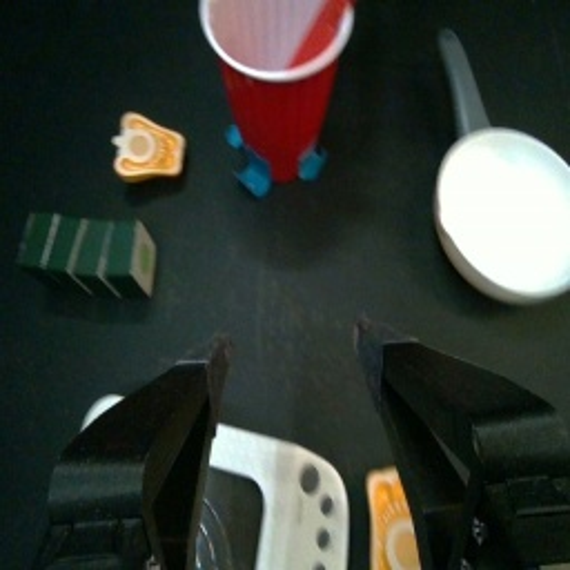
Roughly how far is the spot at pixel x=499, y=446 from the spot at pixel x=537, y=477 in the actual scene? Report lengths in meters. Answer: around 0.010 meters
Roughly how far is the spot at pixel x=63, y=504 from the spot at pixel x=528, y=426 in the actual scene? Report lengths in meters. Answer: around 0.096 meters
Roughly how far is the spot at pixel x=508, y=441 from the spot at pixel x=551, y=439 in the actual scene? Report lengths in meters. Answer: around 0.009 meters
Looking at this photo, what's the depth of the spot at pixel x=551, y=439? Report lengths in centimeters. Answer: around 7.2 centimeters
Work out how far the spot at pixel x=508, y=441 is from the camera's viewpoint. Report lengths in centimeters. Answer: around 7.2 centimeters
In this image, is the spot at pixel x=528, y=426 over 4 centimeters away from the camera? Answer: yes
